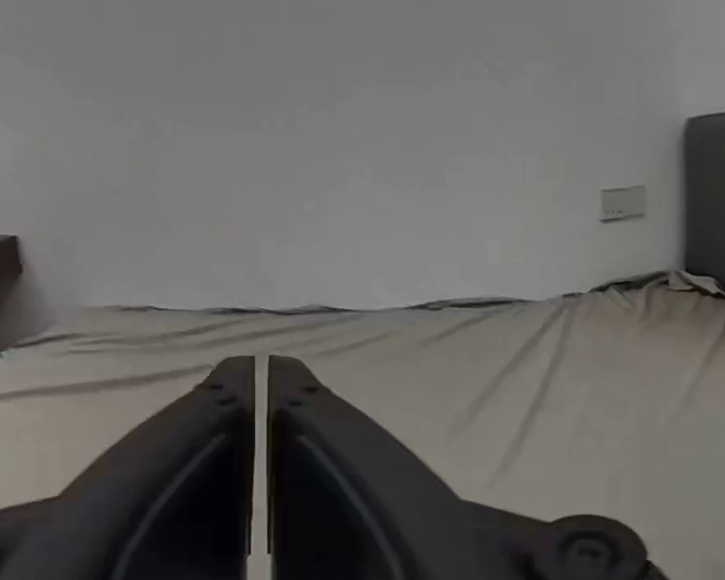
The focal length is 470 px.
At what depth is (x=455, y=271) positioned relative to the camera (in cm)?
138.8

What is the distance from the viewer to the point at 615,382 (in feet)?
2.861

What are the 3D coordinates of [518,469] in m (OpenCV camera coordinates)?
(0.242, 0.280, 0.679)

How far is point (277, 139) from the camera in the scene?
126.1 cm

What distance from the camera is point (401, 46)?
119.3cm

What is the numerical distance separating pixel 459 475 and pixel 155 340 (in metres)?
0.840

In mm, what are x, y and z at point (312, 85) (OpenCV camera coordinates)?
(-131, -572, 1218)

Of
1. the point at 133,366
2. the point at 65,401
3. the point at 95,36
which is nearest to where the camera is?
the point at 65,401

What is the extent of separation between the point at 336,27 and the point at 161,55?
542 mm

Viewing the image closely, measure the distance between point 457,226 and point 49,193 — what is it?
1315mm

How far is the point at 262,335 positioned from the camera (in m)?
1.230

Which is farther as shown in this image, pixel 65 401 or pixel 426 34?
pixel 426 34

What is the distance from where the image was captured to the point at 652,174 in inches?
52.15

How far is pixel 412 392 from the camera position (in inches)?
36.71

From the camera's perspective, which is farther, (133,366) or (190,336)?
(190,336)

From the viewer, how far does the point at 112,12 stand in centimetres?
111.7

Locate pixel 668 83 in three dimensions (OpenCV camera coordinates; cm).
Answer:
(103.4, -57.0, 123.8)

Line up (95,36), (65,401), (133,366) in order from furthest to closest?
(95,36), (133,366), (65,401)

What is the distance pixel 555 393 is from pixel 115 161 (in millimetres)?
1338

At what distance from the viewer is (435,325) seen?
4.151 ft

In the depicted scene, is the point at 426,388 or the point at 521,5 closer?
the point at 426,388

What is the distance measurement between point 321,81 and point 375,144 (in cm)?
23.7

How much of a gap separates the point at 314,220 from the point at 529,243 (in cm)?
64.7
